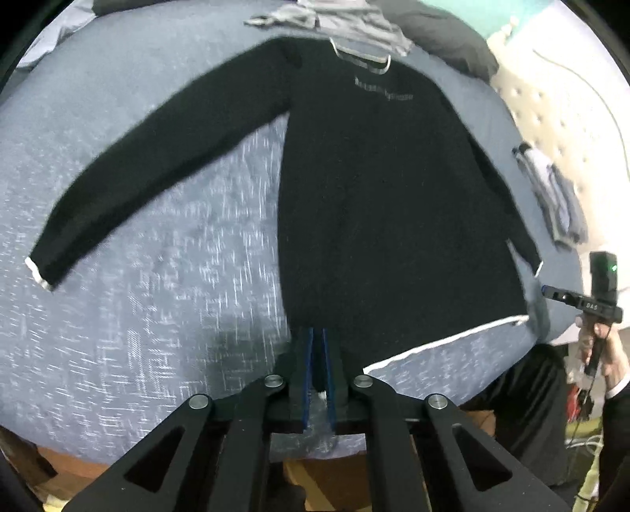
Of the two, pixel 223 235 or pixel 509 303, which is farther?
pixel 509 303

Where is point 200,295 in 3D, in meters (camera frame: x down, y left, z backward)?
(0.021, 0.092, -0.177)

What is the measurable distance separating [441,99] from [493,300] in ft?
1.436

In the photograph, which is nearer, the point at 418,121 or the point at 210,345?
the point at 210,345

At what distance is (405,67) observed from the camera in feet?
1.292

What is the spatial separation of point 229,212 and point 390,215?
0.166 m

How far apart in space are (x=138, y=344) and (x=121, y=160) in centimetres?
17.4

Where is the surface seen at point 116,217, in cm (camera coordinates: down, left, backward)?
(-4.5, 17.7, -15.7)

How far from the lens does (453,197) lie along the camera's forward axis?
0.306 m

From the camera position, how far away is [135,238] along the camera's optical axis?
0.165 meters

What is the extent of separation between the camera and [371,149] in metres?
0.274

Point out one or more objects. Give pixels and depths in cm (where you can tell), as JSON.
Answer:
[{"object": "grey garment", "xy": [354, 23]}, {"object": "black long-sleeved sweater", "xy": [393, 196], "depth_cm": 26.2}, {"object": "cream tufted headboard", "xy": [551, 98]}, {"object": "dark pillow", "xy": [445, 39]}, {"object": "blue-grey bed", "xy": [138, 335], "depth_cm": 14.5}]

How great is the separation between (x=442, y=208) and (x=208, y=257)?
287 millimetres

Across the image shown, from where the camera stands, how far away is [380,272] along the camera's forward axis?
0.757 feet

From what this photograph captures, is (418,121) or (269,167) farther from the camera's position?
(418,121)

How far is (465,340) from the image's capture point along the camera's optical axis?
0.848 ft

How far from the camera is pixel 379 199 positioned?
0.831 ft

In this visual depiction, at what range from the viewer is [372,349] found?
0.671 ft
